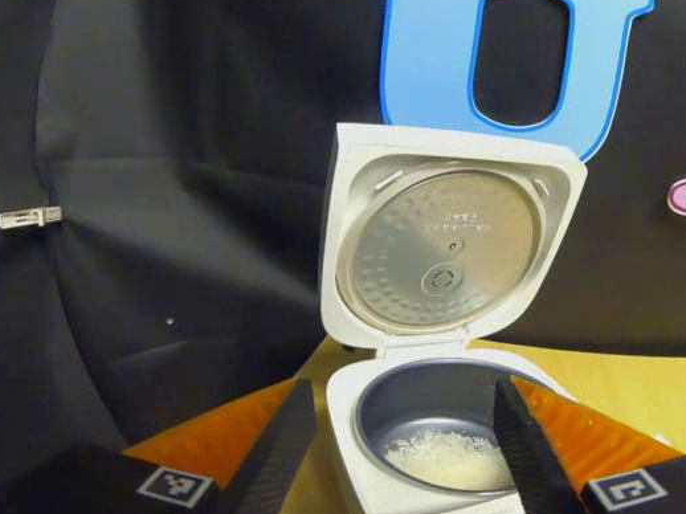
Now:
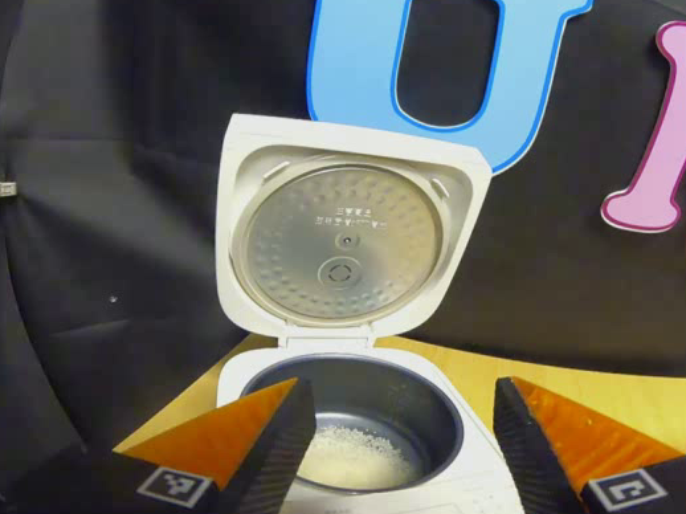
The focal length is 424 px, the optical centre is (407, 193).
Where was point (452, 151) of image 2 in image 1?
[549, 151]
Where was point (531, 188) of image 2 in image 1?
[604, 182]
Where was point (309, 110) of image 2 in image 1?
[385, 116]
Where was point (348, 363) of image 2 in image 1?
[448, 367]
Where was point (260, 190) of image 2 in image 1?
[371, 201]
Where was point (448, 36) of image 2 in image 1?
[519, 37]
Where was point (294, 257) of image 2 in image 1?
[400, 267]
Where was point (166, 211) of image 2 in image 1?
[225, 227]
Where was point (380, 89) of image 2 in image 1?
[456, 91]
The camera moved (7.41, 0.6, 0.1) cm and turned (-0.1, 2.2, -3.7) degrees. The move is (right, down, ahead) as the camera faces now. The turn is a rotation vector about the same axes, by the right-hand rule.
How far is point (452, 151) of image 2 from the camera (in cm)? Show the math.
Match in image 1: (549, 151)
Lens distortion: too large to triangulate
Estimated depth ≈ 35.5 cm
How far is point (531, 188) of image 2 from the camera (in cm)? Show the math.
Match in image 1: (604, 182)
Lens distortion: too large to triangulate
Estimated depth ≈ 47.5 cm
